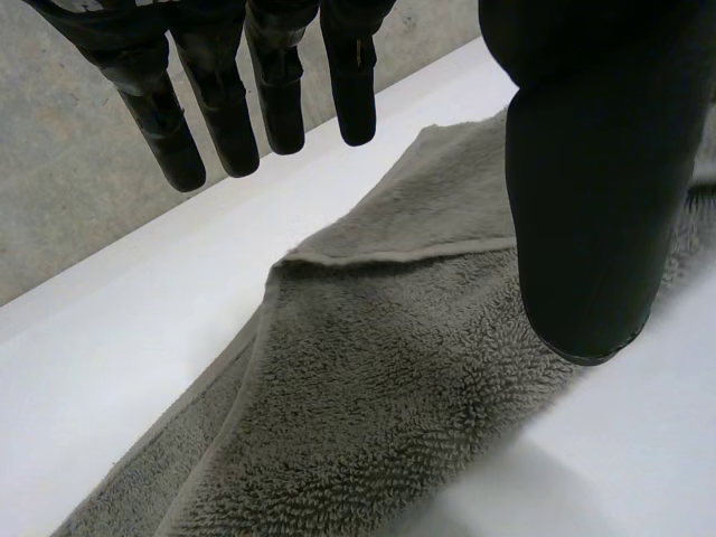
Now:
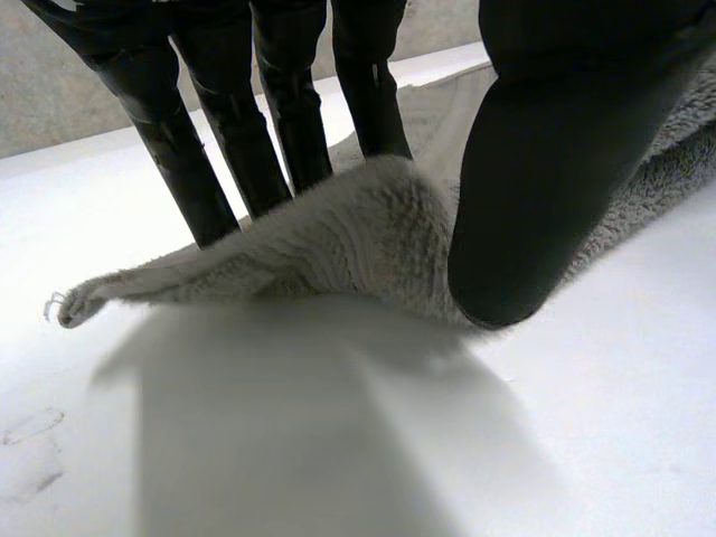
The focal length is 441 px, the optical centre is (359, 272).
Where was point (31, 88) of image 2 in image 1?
[88, 192]
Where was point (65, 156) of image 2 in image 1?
[140, 247]
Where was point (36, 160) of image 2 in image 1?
[112, 259]
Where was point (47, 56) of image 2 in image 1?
[96, 157]
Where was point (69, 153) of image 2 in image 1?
[142, 244]
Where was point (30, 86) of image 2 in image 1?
[86, 190]
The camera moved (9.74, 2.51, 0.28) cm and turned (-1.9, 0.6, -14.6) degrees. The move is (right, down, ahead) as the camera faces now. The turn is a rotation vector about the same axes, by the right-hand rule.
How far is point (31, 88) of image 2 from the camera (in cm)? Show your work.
Same point in image 1: (88, 192)
Lens distortion: small
Corrected for the turn = (88, 192) rotated by (1.9, -0.6, 14.6) degrees = (110, 109)
Parallax in x = 110 - 31 = 79 px
Pixels from centre = 110 - 359 = -249 px
Depth = (focal length * move right - pixels from centre * move ahead) / parallax = (441 * 9.74 - (-249) * 0.28) / 79 = (4295.34 - (-69.72)) / 79 = 4365.06 / 79 = 55.3 cm
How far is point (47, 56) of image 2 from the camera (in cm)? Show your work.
Same point in image 1: (96, 157)
Lens distortion: small
Corrected for the turn = (96, 157) rotated by (1.9, -0.6, 14.6) degrees = (127, 76)
Parallax in x = 127 - 47 = 80 px
Pixels from centre = 127 - 359 = -232 px
Depth = (focal length * move right - pixels from centre * move ahead) / parallax = (441 * 9.74 - (-232) * 0.28) / 80 = (4295.34 - (-64.96)) / 80 = 4360.3 / 80 = 54.5 cm
